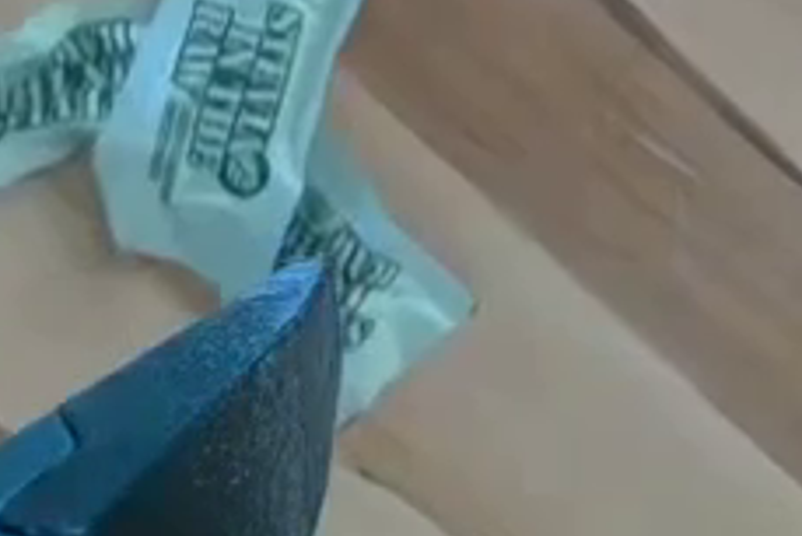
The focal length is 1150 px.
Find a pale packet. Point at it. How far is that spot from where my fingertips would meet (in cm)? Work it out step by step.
Where the fingertips would meet: at (655, 311), depth: about 10.9 cm
Pale packet: at (215, 124), depth: about 19.1 cm
Forward = object depth - fingertip depth = 19.1 - 10.9 = 8.2 cm
Right of the fingertips: about -6.5 cm
Down from the fingertips: about -1.7 cm
Straight-line distance = sqrt(forward^2 + right^2 + down^2) = sqrt(8.2^2 + (-6.5)^2 + (-1.7)^2) = 10.6 cm
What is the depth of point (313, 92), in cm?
19.5
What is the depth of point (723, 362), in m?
0.221
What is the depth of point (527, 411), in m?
0.216
